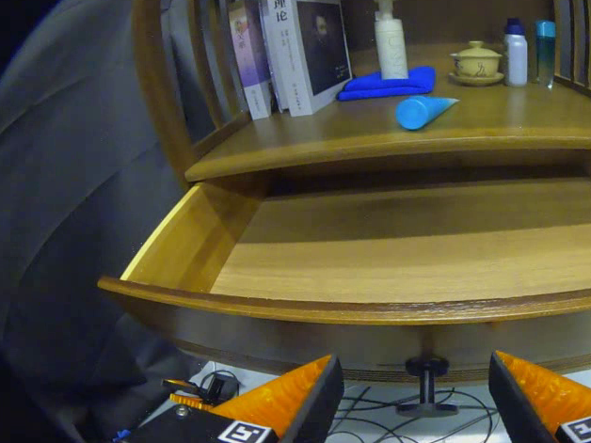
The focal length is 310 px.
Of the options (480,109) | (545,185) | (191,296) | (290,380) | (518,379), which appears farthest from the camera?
(545,185)

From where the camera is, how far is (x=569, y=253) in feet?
0.695

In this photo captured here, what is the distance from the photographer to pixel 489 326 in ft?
0.349

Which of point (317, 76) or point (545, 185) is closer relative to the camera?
point (545, 185)

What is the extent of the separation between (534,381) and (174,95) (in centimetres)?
40.9

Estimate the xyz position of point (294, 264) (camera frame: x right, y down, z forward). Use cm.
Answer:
(-0.3, 5.4, 34.3)

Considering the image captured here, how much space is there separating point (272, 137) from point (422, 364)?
0.996ft

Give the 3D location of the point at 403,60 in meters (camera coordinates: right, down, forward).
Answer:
(0.141, -0.290, 0.399)

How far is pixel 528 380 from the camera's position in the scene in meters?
0.080

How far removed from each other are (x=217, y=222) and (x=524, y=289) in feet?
1.125

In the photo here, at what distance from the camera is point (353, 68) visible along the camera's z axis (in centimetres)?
51.7

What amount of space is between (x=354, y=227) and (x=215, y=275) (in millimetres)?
181

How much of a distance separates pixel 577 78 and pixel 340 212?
1.490 ft

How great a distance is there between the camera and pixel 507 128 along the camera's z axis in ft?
0.703

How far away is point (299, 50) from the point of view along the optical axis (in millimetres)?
342

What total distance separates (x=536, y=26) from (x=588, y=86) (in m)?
0.140

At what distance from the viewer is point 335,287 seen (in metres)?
0.296

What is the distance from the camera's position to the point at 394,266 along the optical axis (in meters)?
0.290

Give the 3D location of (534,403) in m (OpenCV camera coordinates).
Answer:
(0.074, 0.075, 0.065)

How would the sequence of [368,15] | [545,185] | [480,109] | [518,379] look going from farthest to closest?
[368,15]
[545,185]
[480,109]
[518,379]

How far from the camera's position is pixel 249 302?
0.533 feet

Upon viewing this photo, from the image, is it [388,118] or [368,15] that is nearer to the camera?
[388,118]

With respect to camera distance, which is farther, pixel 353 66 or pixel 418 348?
pixel 353 66
